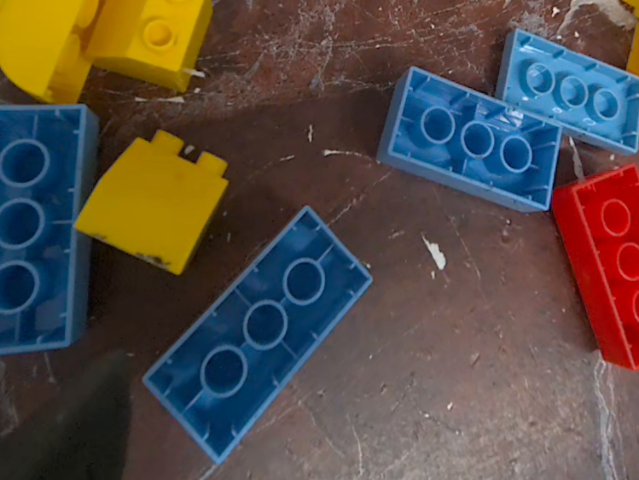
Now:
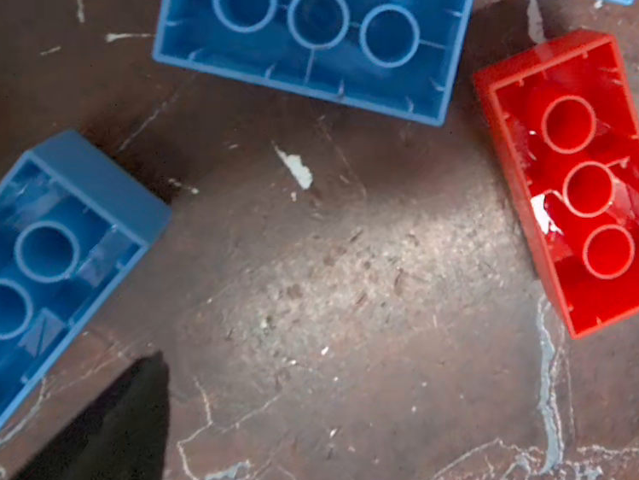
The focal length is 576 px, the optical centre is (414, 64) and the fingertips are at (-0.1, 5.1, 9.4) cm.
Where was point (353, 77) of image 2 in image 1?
[495, 177]
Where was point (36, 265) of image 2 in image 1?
[295, 291]
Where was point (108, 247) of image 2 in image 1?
[345, 280]
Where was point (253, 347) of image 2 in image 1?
[399, 398]
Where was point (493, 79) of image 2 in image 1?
[572, 185]
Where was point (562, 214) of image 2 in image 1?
[616, 278]
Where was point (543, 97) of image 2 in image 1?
[600, 198]
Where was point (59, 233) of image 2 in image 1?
[314, 268]
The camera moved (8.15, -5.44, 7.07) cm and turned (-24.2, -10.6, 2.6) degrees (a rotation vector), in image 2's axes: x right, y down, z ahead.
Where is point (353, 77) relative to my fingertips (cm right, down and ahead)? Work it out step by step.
In image 1: (495, 177)
Lens distortion: small
With the camera's turn undone = (495, 177) rotated by (24.2, 10.6, -2.6) degrees = (610, -78)
Parallax in x = 610 - 353 = 257 px
Pixels from centre = 610 - 414 = 196 px
Depth = (focal length * move right - pixels from centre * move ahead) / parallax = (576 * 8.15 - 196 * 7.07) / 257 = (4694.4 - 1385.72) / 257 = 3308.68 / 257 = 12.9 cm
Right of the camera = (x - centre x) * depth / focal length = (353 - 414) * 12.9 / 576 = -1.4 cm
Down from the camera = (y - centre y) * depth / focal length = (77 - 64) * 12.9 / 576 = 0.3 cm
Offset = (right, down, depth) - fingertips = (-1.4, 0.3, 12.9) - (-0.1, 5.1, 9.4) = (-1.3, -4.8, 3.5) cm
Between the fingers? no
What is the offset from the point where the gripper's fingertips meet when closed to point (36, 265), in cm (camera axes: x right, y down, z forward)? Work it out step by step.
In image 1: (295, 291)
Lens distortion: small
With the camera's turn undone = (295, 291) rotated by (24.2, 10.6, -2.6) degrees = (413, 37)
Parallax in x = 413 - 36 = 377 px
Pixels from centre = 413 - 414 = -1 px
Depth = (focal length * move right - pixels from centre * move ahead) / parallax = (576 * 8.15 - (-1) * 7.07) / 377 = (4694.4 - (-7.07)) / 377 = 4701.47 / 377 = 12.5 cm
Right of the camera: about -8.2 cm
Down from the camera: about 4.1 cm
Offset = (right, down, depth) - fingertips = (-8.2, 4.1, 12.5) - (-0.1, 5.1, 9.4) = (-8.1, -1.0, 3.1) cm
Between the fingers? no
